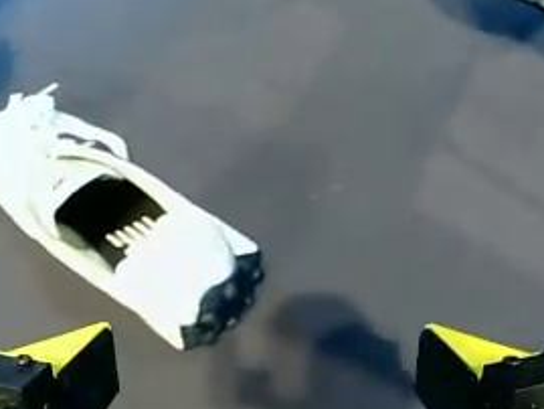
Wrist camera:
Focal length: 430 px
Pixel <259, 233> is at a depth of 12.4 in.
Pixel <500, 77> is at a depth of 12.9 in.
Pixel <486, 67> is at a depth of 13.1 in.
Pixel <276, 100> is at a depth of 13.9 in.
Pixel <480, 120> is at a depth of 12.5 in.
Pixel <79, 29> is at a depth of 17.0 in.
